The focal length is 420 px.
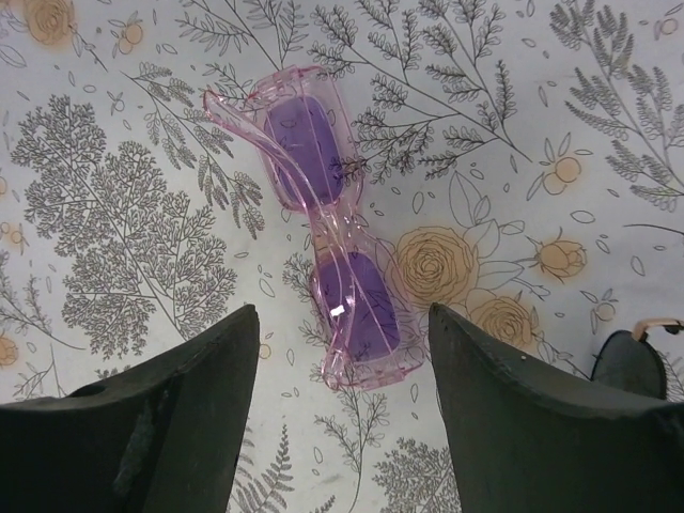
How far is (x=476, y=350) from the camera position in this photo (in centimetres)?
9.7

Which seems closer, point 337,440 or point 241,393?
point 241,393

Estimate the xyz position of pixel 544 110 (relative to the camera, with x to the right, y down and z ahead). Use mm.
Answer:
(86, -65, 180)

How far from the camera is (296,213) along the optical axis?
0.203 m

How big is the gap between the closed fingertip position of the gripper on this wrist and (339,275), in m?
0.053

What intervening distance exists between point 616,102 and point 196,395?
194mm

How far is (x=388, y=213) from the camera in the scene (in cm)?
19.5

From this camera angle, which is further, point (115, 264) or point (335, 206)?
point (115, 264)

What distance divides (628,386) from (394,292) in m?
0.100

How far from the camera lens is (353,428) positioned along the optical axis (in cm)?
20.5

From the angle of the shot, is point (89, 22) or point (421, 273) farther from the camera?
point (89, 22)

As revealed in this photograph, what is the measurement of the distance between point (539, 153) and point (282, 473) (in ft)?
0.650

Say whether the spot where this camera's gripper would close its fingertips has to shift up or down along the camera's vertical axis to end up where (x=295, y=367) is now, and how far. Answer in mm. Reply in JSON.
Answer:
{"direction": "down", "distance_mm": 34}

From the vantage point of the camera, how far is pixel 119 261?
22.3 centimetres

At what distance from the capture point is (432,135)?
0.189 metres

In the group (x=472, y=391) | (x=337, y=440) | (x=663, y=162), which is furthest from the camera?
(x=337, y=440)

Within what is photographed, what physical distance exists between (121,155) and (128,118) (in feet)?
0.065

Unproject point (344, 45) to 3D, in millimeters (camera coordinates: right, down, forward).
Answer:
(-1, -100, 193)

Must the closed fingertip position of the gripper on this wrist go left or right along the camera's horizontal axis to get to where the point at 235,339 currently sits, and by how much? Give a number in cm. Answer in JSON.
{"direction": "left", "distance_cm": 2.9}

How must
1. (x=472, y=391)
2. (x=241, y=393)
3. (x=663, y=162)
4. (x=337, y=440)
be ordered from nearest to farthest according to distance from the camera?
(x=472, y=391) < (x=241, y=393) < (x=663, y=162) < (x=337, y=440)

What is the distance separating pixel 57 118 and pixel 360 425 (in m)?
0.229

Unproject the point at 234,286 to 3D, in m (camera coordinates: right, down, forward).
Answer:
(-0.056, 0.013, 0.212)

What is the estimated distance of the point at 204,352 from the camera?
97mm

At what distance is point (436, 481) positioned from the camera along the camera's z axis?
0.200 m

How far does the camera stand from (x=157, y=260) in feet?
0.718

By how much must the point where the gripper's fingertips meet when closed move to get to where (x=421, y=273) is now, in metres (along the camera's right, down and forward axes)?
(0.037, -0.014, 0.045)

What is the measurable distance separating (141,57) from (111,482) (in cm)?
21.7
